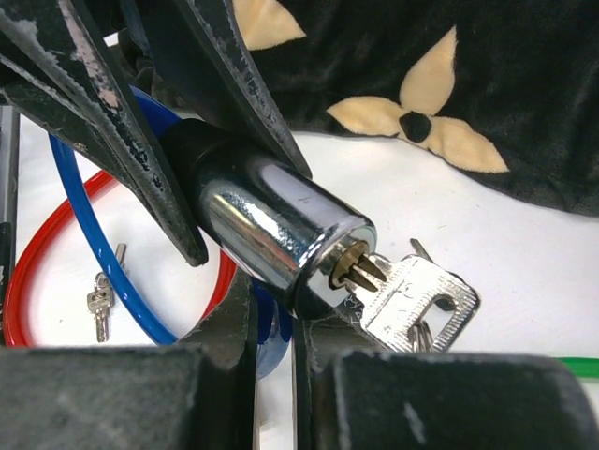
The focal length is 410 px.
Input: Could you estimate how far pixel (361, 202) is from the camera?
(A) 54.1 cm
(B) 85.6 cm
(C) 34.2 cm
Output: C
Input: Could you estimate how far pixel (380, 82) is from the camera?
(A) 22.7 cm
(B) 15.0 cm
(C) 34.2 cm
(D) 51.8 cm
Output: C
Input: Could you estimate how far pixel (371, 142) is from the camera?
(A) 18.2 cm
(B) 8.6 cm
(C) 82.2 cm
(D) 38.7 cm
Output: D
